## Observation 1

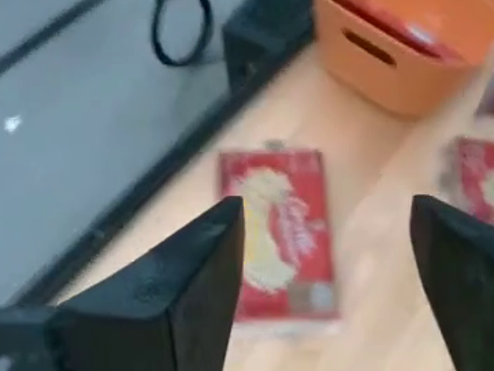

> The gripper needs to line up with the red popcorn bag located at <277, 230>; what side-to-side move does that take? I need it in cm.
2.3 to the left
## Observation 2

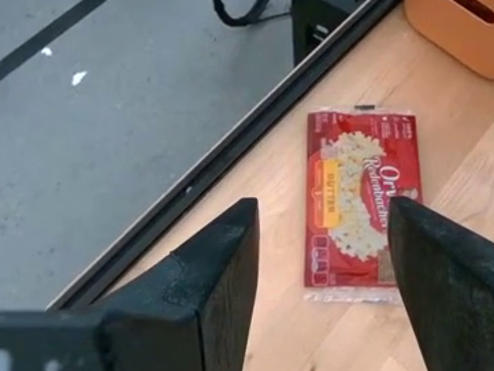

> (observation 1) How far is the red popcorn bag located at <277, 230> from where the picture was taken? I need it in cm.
40.1
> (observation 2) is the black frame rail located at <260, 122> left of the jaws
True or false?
true
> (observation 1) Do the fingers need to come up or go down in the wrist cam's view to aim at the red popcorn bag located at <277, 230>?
down
